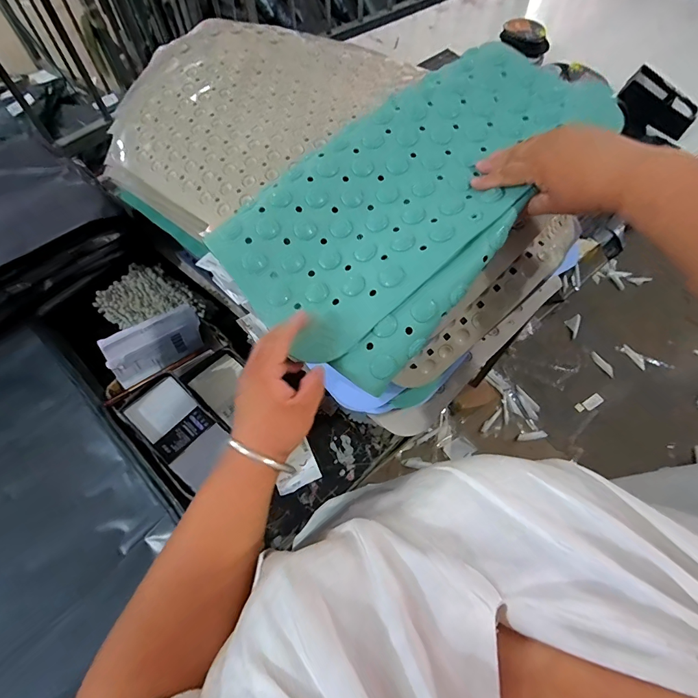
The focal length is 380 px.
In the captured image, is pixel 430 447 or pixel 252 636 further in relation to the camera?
pixel 430 447

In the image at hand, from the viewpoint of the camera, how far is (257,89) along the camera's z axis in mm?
651

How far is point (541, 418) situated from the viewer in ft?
4.887

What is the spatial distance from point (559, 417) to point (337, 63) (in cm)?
140.1

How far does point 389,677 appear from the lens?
0.547ft

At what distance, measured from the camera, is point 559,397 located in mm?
1527

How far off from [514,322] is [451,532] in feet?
1.781

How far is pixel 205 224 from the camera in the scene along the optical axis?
575 mm

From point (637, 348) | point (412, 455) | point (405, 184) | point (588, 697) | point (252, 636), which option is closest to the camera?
point (588, 697)

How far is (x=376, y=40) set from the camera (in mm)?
1343

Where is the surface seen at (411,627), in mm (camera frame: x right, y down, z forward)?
(30, 133, 181)

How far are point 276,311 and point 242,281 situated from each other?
0.169ft

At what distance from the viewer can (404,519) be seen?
266mm

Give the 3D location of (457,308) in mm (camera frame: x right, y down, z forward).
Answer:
(141, -53, 493)

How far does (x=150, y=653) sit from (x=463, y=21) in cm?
214.3

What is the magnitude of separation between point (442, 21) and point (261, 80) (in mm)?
1415

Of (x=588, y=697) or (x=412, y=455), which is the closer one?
(x=588, y=697)

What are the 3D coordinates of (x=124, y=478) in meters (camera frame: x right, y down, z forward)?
(-0.353, 0.204, 0.596)

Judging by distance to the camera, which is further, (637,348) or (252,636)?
(637,348)

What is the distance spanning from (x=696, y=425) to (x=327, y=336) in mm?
1753

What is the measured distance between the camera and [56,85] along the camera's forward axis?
5.980 ft

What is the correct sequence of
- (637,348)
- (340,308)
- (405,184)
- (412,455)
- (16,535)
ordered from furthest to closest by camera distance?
(637,348), (412,455), (16,535), (405,184), (340,308)

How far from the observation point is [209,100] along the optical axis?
0.631m
